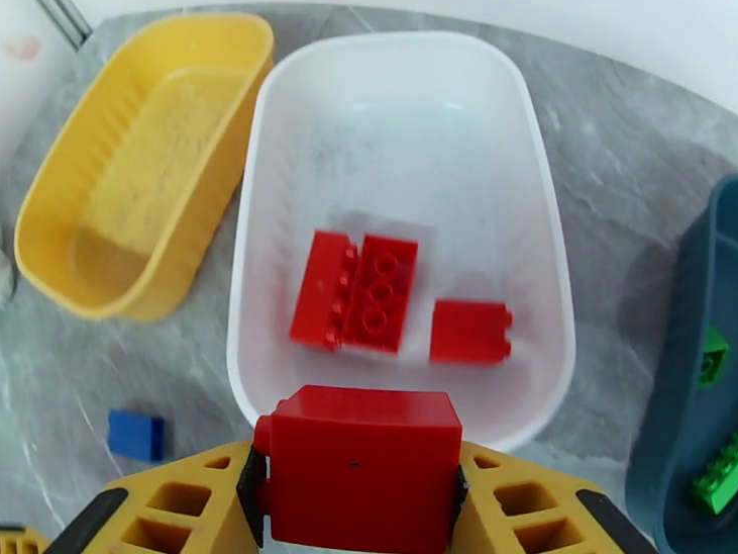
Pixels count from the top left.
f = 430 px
1. If the picture were mirrored top-to-bottom, would the red lego at <352, 296> then sit nearer the bottom edge than the red plastic brick at <363, 461>?
yes
2. If the true camera distance of the red lego at <352, 296> were mistakenly recorded as the distance of the red plastic brick at <363, 461>, would the recorded value for the red plastic brick at <363, 461> be too low or too high?
too high
